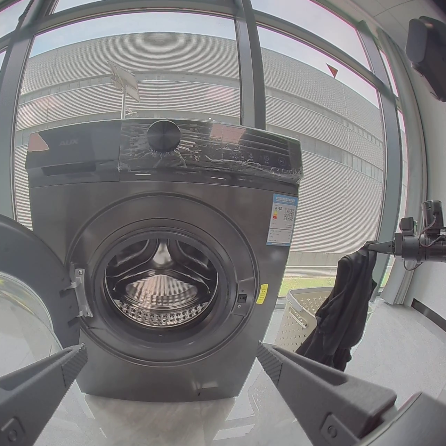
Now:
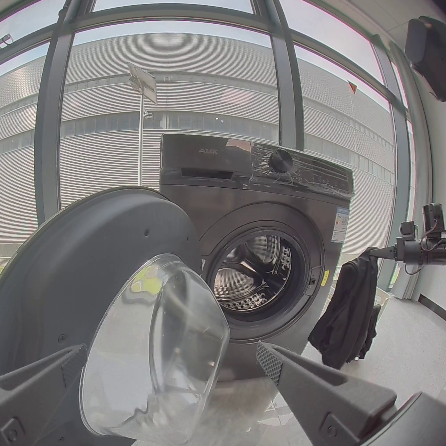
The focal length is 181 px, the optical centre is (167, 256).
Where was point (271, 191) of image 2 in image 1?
[154, 179]
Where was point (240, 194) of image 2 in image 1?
[110, 188]
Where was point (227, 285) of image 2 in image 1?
[161, 294]
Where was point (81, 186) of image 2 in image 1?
hidden
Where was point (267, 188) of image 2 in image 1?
[147, 175]
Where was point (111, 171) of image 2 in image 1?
hidden
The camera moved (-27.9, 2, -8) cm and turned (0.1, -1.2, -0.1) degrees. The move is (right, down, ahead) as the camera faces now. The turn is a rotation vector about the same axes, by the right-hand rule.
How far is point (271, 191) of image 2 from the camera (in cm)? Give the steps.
Same point in image 1: (154, 179)
Lens distortion: too large to triangulate
Depth by eye ≈ 40.2 cm
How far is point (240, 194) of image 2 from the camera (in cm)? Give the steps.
Same point in image 1: (110, 188)
Lens distortion: too large to triangulate
Depth by eye ≈ 41.0 cm
